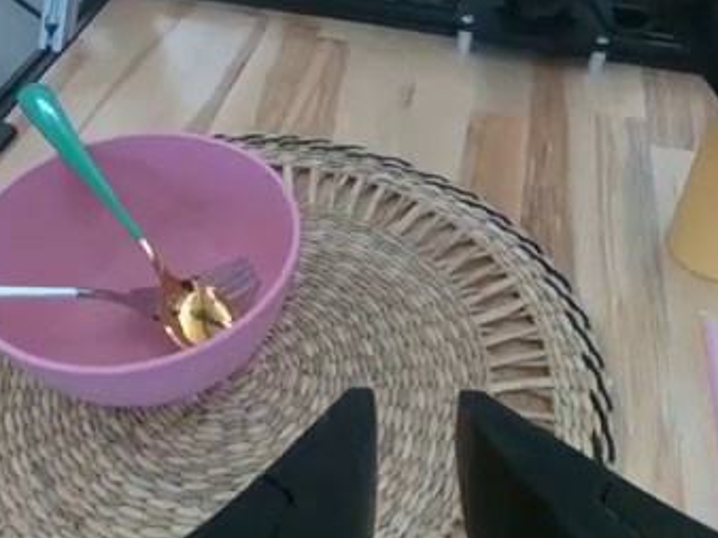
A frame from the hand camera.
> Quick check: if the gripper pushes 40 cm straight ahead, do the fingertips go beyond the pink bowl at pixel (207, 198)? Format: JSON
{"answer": true}
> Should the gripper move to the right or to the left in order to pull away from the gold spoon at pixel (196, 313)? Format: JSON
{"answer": "right"}
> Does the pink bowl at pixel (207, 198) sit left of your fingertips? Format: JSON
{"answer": true}
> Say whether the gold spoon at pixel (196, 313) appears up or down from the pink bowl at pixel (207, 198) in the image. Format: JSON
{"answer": "down"}
